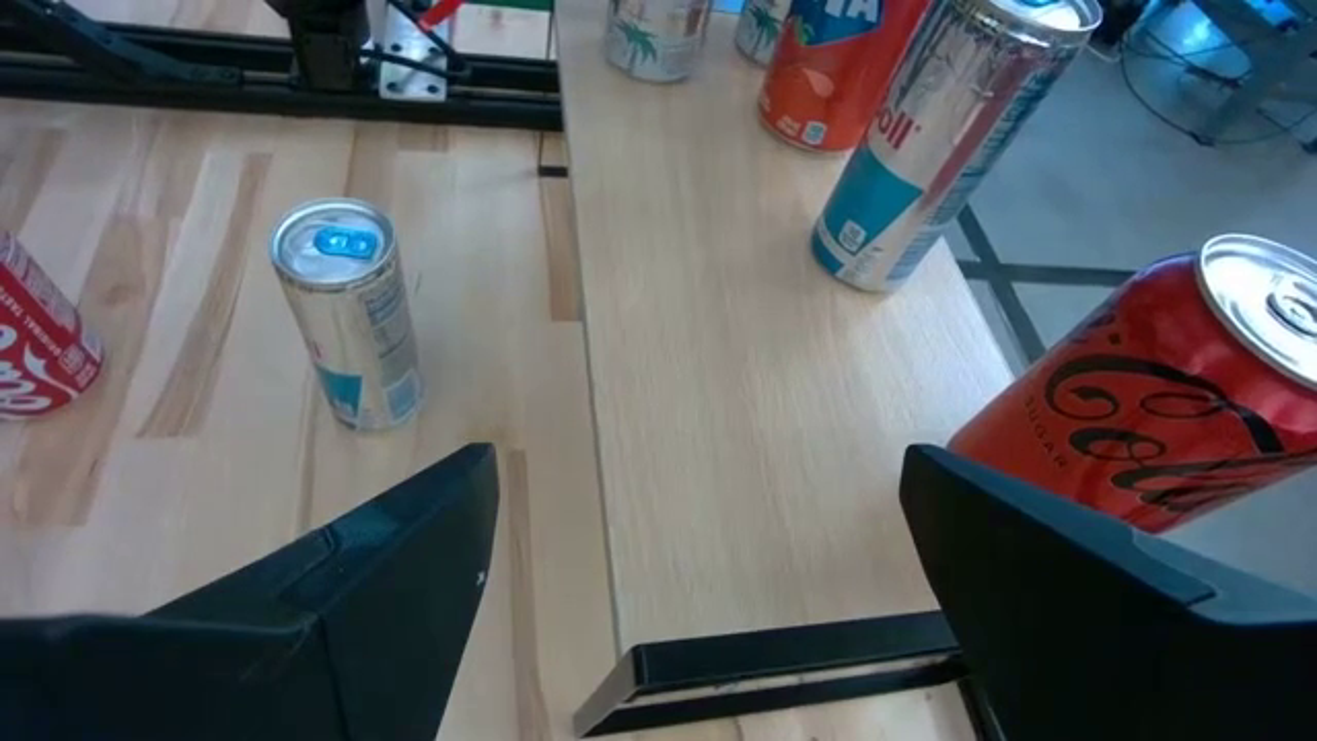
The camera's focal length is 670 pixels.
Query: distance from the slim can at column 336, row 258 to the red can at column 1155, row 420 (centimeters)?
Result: 30
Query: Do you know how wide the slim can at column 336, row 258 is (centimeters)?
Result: 5
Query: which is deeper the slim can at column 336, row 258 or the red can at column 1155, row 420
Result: slim can
